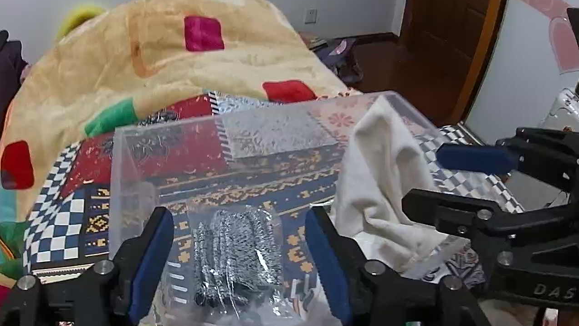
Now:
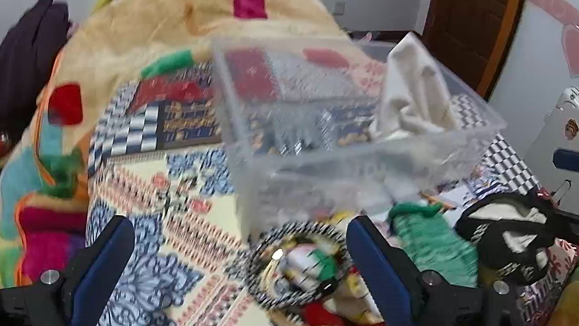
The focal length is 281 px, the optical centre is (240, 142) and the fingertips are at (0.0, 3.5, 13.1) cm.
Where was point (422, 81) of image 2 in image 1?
[396, 167]
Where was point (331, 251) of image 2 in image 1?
out of view
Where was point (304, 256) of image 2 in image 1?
out of view
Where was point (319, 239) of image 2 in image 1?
out of view
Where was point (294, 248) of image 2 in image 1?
out of view
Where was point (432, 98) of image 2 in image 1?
[409, 186]
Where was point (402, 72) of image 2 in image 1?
[368, 156]
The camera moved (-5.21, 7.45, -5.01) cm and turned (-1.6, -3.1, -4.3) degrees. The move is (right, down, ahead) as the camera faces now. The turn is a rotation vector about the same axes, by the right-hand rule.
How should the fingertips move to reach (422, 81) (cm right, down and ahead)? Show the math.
Match in image 1: (396, 167)
Lens distortion: too large to triangulate
Estimated depth ≈ 21.3 cm
Right of the camera ≈ 16.5 cm
Down from the camera ≈ -5.5 cm
Offset = (right, down, depth) − fingertips = (16.5, -5.5, 21.3) − (0.0, 3.5, 13.1) = (16.5, -9.0, 8.2) cm
Would the fingertips close on that exact spot? no
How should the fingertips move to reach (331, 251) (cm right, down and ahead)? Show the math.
Match in image 1: out of view, so can't triangulate
Estimated depth ≈ 15.0 cm
Right of the camera ≈ 5.3 cm
Down from the camera ≈ 6.5 cm
Offset = (right, down, depth) − fingertips = (5.3, 6.5, 15.0) − (0.0, 3.5, 13.1) = (5.3, 3.0, 1.9) cm
Would the fingertips close on that exact spot? no
